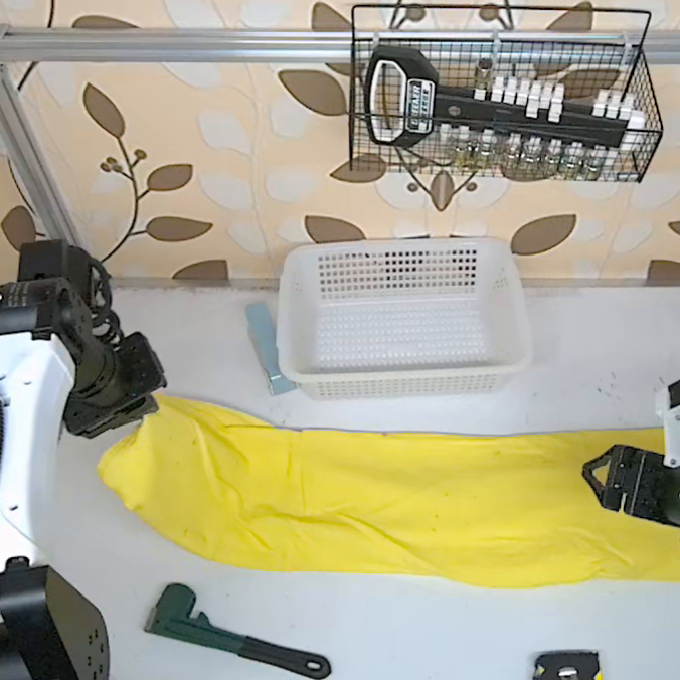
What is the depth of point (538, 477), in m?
0.990
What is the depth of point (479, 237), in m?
1.192
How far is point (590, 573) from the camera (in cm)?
87.8
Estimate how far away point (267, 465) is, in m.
1.001
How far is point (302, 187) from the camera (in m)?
1.129
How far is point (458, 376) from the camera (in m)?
1.018
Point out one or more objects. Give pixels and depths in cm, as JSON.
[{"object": "green pipe wrench", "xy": [176, 614], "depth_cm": 86.7}, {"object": "white perforated plastic basket", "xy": [354, 318], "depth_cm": 119.0}]
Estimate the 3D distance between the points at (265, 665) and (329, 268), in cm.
58.2
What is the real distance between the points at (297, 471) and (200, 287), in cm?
40.9
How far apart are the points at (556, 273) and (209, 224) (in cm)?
57.5
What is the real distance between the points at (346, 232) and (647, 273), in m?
0.516
